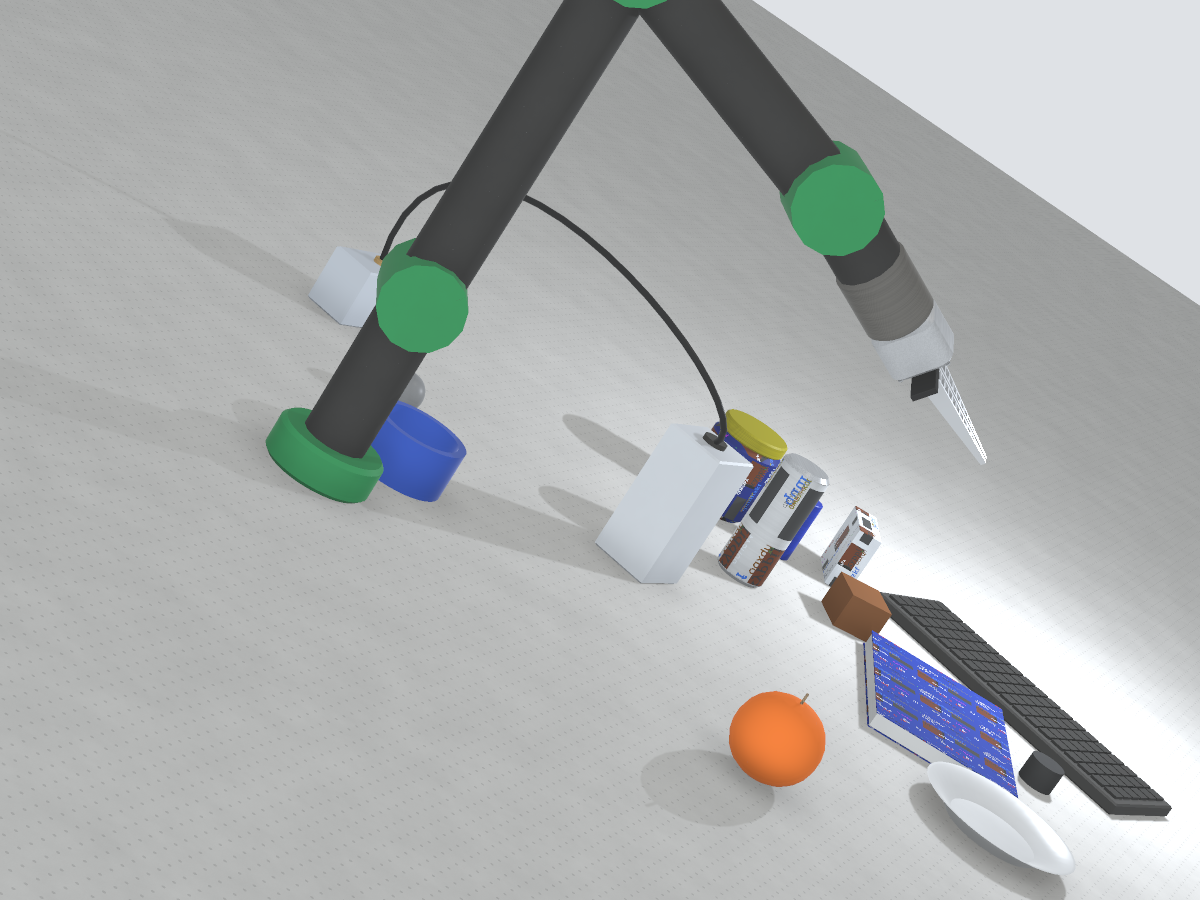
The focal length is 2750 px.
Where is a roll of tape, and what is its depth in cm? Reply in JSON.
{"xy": [417, 453], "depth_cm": 241.1}
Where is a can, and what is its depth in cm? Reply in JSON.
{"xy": [773, 520], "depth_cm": 272.4}
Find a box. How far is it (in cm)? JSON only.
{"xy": [851, 546], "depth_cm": 290.1}
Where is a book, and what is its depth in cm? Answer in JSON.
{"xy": [934, 714], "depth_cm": 266.8}
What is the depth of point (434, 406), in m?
2.695
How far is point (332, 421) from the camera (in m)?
2.308
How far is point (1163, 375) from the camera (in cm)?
554.9
